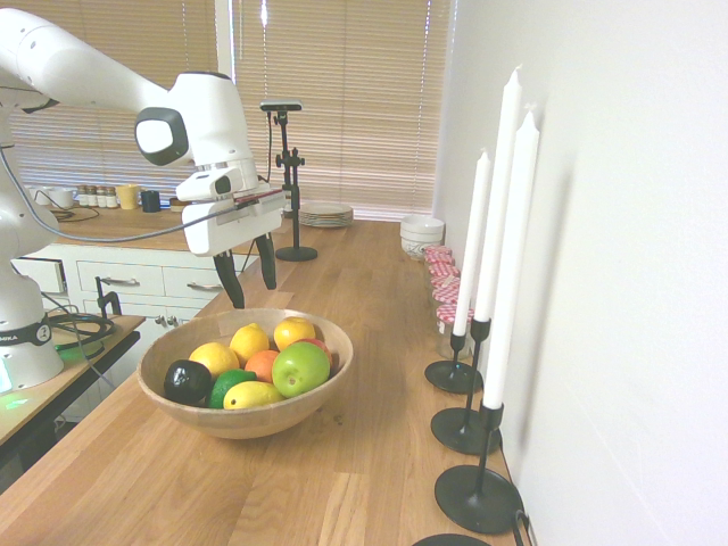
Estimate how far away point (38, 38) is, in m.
0.69
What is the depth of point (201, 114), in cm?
62.5
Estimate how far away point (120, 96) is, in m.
0.77
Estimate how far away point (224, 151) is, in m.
0.64
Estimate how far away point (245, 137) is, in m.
0.67
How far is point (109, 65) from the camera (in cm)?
73.8
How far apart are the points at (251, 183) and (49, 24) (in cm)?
42.5
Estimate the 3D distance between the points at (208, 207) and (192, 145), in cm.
10.9
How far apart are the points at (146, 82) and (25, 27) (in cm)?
17.6
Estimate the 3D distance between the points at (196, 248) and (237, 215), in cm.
8.8
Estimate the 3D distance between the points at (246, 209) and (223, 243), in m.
0.08
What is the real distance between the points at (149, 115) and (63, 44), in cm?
21.2
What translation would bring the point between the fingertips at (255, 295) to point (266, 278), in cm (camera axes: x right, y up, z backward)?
1.2, 2.8, -3.1
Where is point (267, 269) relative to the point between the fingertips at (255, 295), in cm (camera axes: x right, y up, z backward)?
1.6, 4.4, -2.4
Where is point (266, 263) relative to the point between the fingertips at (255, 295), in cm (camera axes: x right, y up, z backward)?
1.4, 5.3, -2.2
